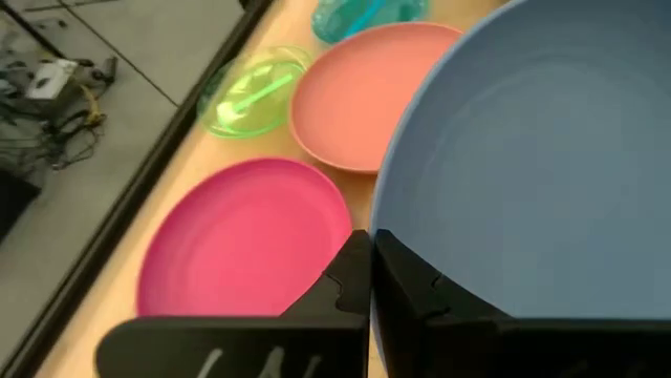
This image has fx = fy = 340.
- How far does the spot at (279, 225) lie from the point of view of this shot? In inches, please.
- Roughly 12.2in.
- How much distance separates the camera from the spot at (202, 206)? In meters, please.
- 0.335m.
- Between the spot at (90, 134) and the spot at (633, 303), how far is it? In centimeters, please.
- They're about 274.3cm apart.
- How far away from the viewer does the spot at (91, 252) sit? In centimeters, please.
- About 34.2cm from the camera.
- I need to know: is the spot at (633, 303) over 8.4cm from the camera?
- Yes
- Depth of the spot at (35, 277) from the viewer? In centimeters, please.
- Its depth is about 168.8cm.
